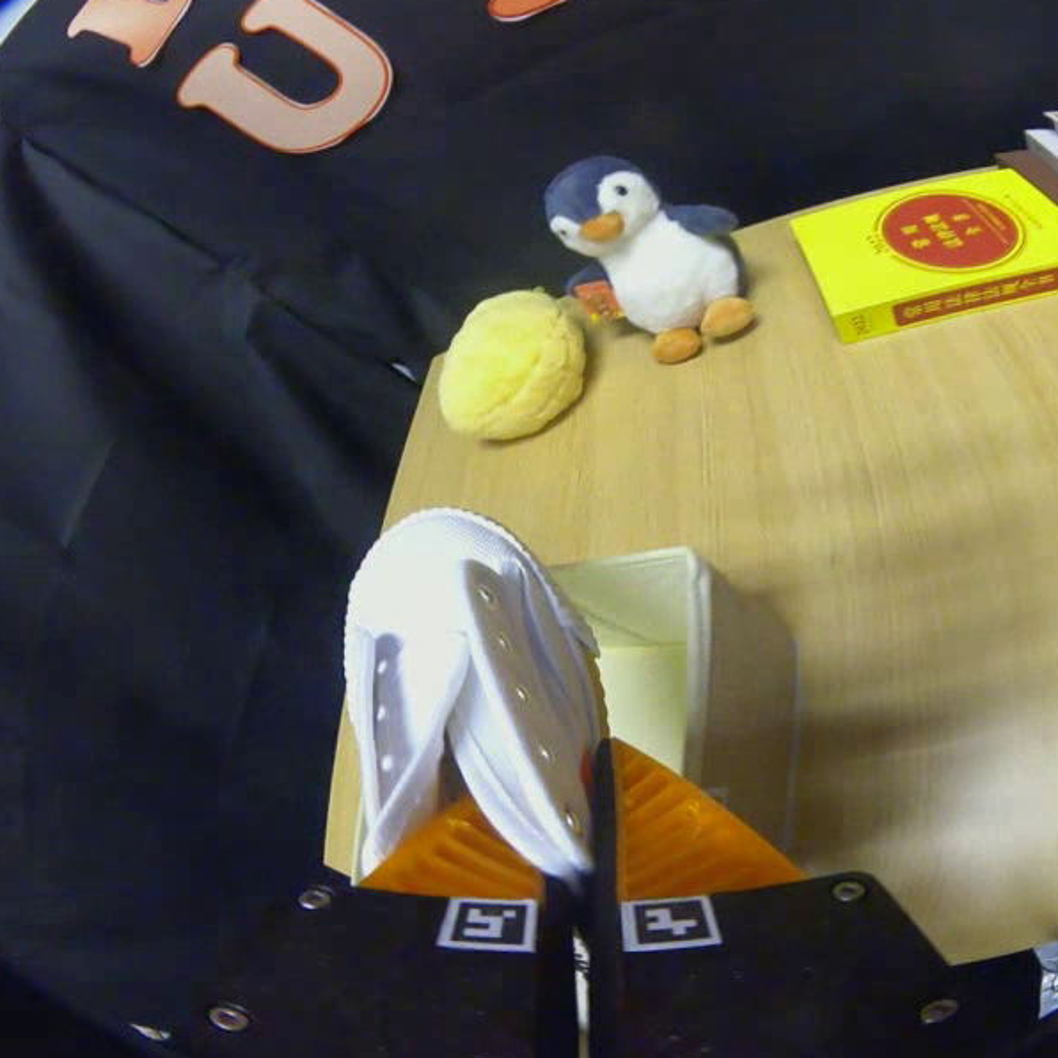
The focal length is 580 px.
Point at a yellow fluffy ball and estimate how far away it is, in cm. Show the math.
Location: (512, 364)
Edges: (435, 365), (588, 365)
Size in the image = 588 - 435 = 153 px
Real size ≈ 14.9 cm
Distance = focal length * real size / size in the image = 580 * 14.9 / 153 = 56.5 cm
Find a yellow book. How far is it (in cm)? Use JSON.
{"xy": [947, 251], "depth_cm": 36.8}
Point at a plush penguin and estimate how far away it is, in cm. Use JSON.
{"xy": [652, 260], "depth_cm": 45.9}
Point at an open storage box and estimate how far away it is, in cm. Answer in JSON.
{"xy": [666, 645], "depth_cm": 36.6}
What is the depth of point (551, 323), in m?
0.528
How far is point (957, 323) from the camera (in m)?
0.375
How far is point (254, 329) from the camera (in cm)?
81.6
